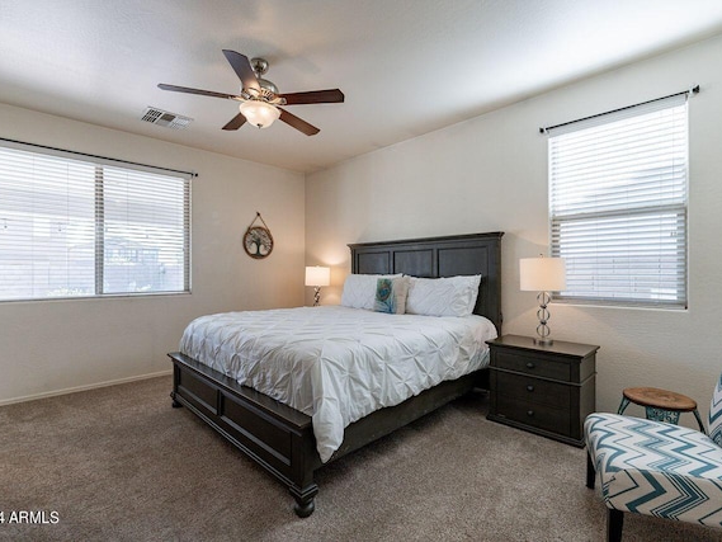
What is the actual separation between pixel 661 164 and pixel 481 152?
148 cm

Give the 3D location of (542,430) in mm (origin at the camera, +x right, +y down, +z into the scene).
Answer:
(1340, 1176, 2568)

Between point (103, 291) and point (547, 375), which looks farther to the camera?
point (103, 291)

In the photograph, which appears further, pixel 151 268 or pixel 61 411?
pixel 151 268

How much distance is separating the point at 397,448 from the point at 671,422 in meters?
1.70

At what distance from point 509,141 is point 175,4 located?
9.22ft

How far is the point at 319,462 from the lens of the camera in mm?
1938

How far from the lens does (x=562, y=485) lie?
199 centimetres

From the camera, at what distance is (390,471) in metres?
2.17

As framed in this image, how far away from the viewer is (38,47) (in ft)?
8.37

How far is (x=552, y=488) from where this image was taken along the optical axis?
1.97 meters

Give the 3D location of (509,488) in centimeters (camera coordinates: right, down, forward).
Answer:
(84, 122, 198)

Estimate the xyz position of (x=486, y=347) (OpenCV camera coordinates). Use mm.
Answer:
(1148, 691, 3192)

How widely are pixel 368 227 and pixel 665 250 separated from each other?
10.3 feet

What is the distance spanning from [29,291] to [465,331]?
4196 millimetres

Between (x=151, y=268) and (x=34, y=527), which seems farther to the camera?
(x=151, y=268)

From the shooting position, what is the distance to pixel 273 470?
2041 mm

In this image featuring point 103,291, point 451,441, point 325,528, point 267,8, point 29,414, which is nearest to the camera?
point 325,528

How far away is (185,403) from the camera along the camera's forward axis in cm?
307

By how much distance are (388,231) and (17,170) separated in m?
3.83

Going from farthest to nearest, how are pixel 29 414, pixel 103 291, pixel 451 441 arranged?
1. pixel 103 291
2. pixel 29 414
3. pixel 451 441

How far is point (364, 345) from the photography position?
7.21 ft

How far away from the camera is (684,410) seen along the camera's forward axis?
75.4 inches
